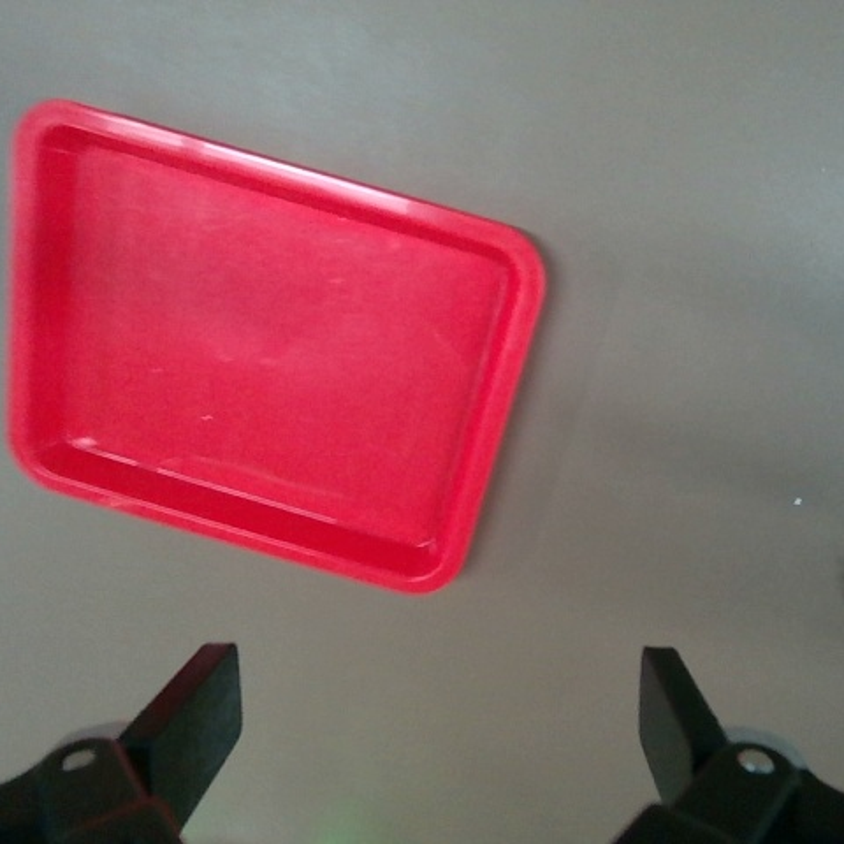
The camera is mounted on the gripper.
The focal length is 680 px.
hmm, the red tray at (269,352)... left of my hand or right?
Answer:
Left.
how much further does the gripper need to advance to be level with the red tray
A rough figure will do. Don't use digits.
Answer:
Thirty-one centimetres.
